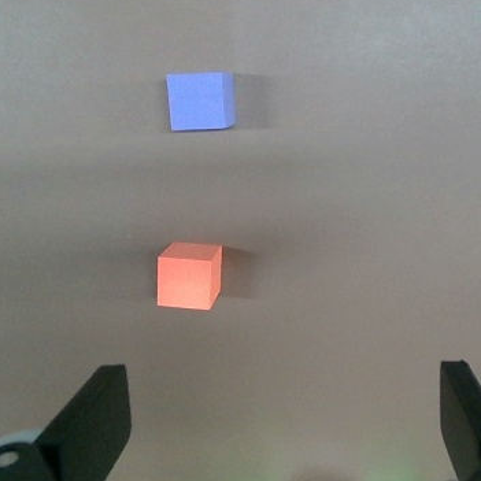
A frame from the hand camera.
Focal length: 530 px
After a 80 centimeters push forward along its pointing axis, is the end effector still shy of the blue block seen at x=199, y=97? Nope
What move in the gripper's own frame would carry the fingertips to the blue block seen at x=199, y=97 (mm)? Left 114 millimeters; up 99 millimeters; forward 417 millimeters
